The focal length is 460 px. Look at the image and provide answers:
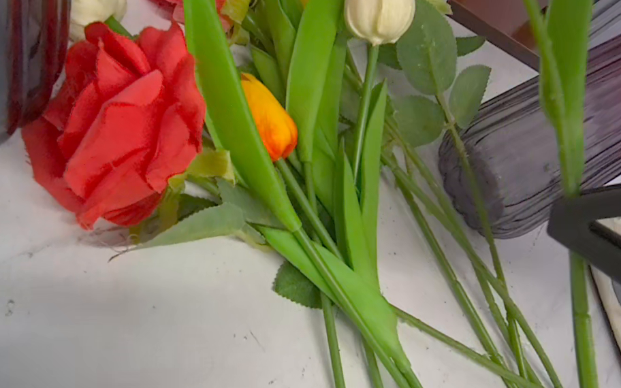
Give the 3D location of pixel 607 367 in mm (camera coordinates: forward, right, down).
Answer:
(428, 276, 154)

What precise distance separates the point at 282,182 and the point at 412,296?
125 millimetres

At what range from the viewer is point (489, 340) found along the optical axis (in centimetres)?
32.4

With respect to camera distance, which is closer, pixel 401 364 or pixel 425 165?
pixel 401 364

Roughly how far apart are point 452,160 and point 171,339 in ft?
0.841

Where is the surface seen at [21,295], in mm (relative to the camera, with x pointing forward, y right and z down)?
(162, -109, 36)

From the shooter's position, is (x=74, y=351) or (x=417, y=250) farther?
(x=417, y=250)

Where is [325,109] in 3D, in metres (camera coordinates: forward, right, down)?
(0.269, 0.007, -0.042)

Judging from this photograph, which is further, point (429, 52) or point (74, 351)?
point (429, 52)

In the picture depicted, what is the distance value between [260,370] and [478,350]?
0.181m

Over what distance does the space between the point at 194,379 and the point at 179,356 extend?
0.011m

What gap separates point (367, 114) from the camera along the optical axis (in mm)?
274

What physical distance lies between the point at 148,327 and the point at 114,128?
0.078 meters

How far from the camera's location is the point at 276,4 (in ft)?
0.900

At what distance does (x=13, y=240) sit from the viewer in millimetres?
169

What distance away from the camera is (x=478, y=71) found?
14.22 inches

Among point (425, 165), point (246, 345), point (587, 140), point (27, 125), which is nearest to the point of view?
point (27, 125)

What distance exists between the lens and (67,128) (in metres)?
0.165

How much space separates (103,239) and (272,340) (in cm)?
9.1

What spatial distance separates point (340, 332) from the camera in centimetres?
24.8

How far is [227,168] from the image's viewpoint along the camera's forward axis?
20.6cm

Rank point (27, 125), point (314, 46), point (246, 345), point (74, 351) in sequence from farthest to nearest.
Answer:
point (314, 46) → point (246, 345) → point (27, 125) → point (74, 351)

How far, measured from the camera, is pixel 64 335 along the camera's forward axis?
0.164 m
